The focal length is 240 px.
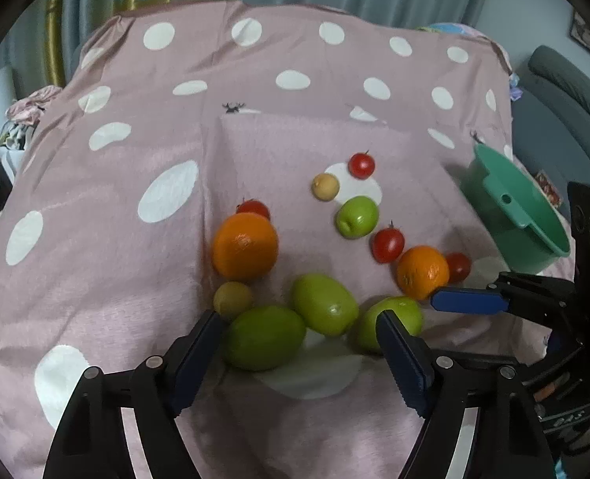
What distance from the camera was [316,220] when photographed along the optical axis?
21.7cm

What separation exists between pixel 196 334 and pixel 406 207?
0.236 m

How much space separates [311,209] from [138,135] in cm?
25.6

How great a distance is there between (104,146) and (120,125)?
0.203 feet

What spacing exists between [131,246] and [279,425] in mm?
164

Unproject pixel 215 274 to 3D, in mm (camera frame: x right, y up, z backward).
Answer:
(-52, -23, -152)

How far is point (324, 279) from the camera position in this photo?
5.92 inches

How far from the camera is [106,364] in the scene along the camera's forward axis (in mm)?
107

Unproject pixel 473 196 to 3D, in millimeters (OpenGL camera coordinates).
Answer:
(211, 53, -227)

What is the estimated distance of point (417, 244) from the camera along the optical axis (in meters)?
0.214

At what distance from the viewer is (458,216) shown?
22.4 centimetres

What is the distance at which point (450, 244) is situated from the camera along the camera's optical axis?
0.697 ft

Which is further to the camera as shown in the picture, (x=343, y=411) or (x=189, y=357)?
(x=343, y=411)

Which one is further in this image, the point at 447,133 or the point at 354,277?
the point at 447,133

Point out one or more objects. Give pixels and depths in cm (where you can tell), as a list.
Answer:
- pink cloth (144, 274): 14.2 cm
- smaller orange (422, 272): 16.1 cm
- green fruit (263, 337): 11.4 cm
- green plastic basin (538, 219)
- large orange (245, 245): 14.4 cm
- red tomato (255, 207)

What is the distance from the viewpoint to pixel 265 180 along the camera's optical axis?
9.20 inches

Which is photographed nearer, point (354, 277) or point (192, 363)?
point (192, 363)

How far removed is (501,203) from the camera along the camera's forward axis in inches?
6.96
